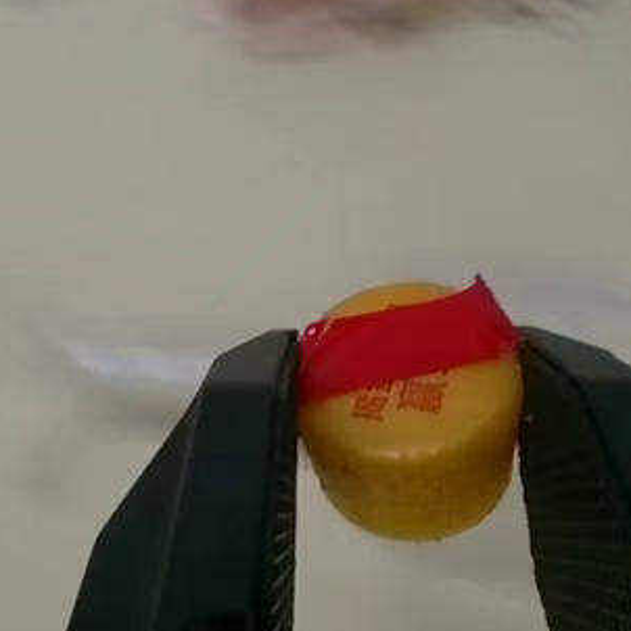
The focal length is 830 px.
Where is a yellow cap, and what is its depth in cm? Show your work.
Pixel: (414, 454)
Opposite edges: (322, 482), (515, 436)
Apparent size = √((515 - 322)² + (482 - 436)²) = 198 px
Physical size ≈ 2.1 cm
Depth = focal length · physical size / apparent size = 830 · 2.1 / 198 = 8.8 cm
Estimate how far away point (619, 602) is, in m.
0.065
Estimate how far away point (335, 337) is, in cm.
9.2
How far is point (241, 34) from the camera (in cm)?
50.5
